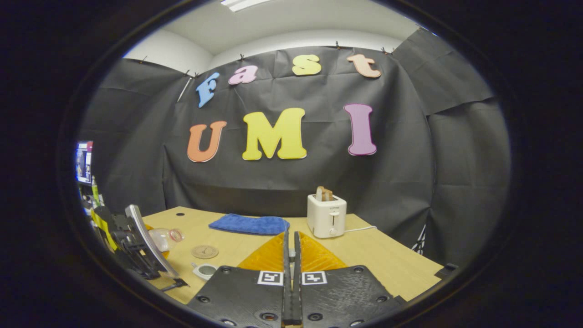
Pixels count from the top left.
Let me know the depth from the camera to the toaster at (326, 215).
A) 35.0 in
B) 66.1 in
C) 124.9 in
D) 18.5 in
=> D
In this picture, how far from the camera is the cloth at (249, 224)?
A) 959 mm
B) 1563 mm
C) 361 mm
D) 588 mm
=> D
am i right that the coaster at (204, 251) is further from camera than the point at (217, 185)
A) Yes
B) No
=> B
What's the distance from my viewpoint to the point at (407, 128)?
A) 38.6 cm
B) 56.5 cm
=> B
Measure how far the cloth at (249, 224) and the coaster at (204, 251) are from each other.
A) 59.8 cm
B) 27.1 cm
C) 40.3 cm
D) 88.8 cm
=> B
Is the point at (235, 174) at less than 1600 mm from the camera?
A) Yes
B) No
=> A
